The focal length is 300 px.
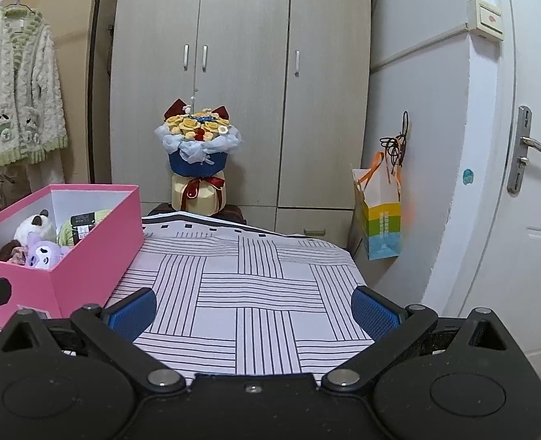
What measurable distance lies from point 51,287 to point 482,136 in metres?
0.820

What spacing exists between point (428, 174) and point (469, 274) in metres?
0.291

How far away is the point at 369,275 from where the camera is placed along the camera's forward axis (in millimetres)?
1131

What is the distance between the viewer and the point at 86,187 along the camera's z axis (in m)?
0.478

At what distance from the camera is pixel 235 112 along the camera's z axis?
43.80 inches

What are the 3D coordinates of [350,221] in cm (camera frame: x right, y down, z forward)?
(36.0, 0.6, 133.7)

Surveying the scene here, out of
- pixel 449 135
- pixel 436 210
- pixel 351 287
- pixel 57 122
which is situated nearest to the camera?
pixel 351 287

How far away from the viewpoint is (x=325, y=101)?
3.720ft

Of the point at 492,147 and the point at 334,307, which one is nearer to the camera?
the point at 334,307

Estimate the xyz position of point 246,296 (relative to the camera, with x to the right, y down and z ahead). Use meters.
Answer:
(-0.033, 0.108, 0.420)

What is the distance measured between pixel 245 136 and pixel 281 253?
0.714 m

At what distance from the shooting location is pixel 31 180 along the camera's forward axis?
41.54 inches

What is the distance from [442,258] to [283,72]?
2.836ft

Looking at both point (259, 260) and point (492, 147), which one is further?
point (492, 147)

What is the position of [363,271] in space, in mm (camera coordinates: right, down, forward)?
(384, 212, 1195)

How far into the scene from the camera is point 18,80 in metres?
0.774

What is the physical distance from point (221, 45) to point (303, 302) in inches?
39.40

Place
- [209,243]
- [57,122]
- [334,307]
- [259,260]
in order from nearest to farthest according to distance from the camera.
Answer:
[334,307], [259,260], [209,243], [57,122]

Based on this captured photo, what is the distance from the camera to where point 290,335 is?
1.171 feet

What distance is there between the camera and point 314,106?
1.136 m

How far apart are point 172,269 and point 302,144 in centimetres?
86.6

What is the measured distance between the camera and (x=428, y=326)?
0.075 meters

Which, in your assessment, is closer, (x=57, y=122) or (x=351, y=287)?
(x=351, y=287)
